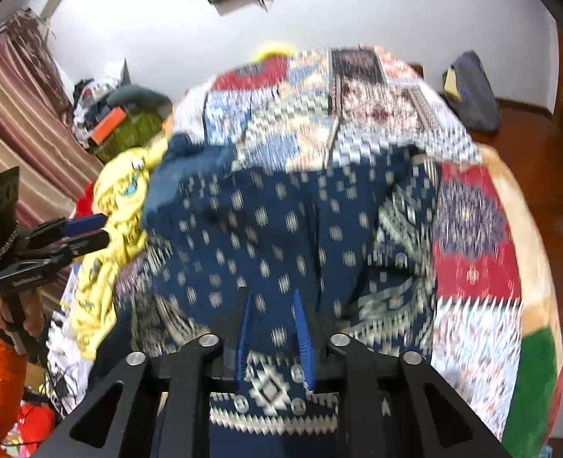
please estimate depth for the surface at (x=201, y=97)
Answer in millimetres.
approx. 600 millimetres

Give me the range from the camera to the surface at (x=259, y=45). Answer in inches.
approx. 42.4 inches

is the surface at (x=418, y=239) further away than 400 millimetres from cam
no

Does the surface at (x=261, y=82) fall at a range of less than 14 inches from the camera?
no

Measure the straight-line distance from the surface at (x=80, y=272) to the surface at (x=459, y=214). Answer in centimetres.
approx. 81.8 centimetres

